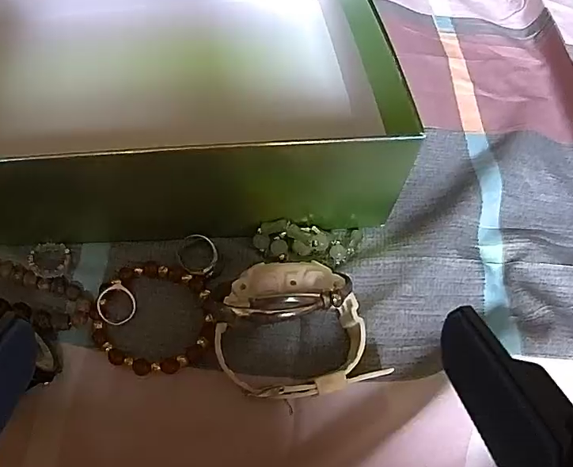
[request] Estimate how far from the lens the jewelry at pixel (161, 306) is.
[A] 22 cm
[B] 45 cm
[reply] A
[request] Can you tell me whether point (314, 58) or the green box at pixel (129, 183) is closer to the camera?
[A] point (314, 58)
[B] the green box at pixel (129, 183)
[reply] B
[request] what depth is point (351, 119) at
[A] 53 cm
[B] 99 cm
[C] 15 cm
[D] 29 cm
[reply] D
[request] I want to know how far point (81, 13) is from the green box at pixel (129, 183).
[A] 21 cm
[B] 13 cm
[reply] A
